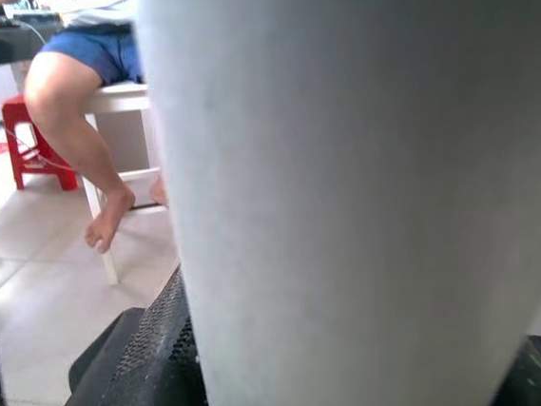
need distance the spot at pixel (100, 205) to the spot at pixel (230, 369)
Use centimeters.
roughly 118.0 centimeters
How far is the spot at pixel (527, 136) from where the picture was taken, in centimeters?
roughly 4.4 centimeters
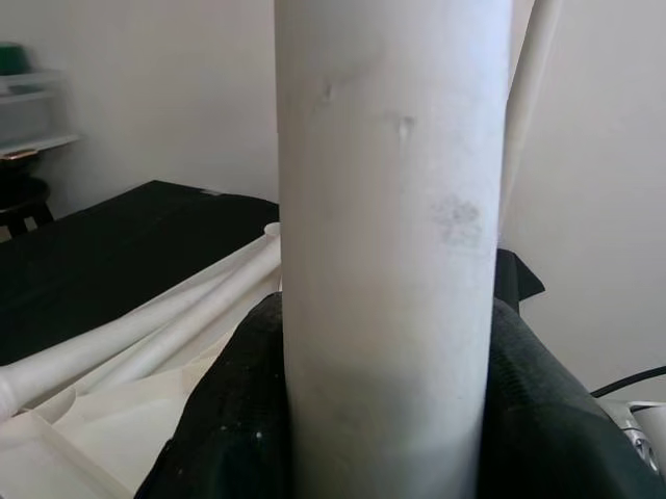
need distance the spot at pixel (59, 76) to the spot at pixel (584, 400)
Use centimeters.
roughly 107.3 centimeters
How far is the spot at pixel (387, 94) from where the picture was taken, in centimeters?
roughly 5.2 centimeters
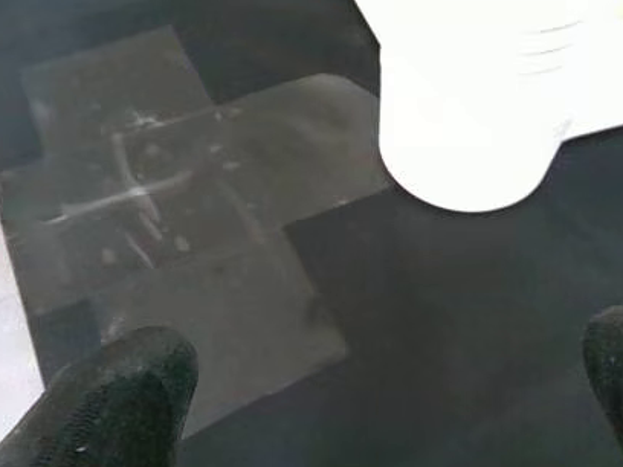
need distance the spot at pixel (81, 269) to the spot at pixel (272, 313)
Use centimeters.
roughly 6.5 centimeters
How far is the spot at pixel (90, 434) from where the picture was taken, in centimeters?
roughly 6.9 centimeters
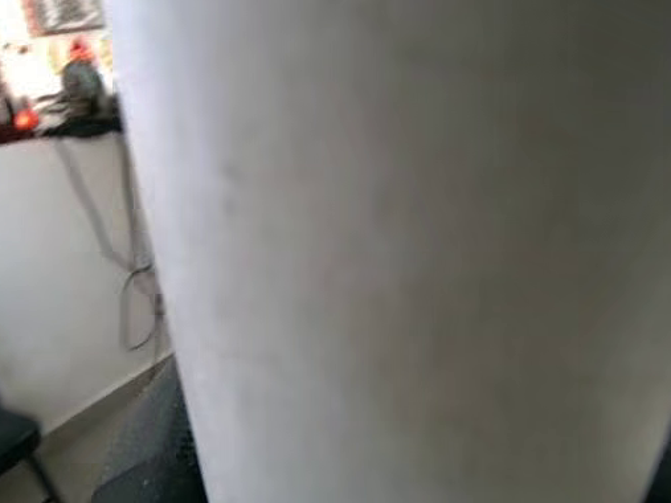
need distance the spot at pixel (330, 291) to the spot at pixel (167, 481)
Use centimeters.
roughly 3.3 centimeters
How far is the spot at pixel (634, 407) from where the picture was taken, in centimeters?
roughly 5.7 centimeters
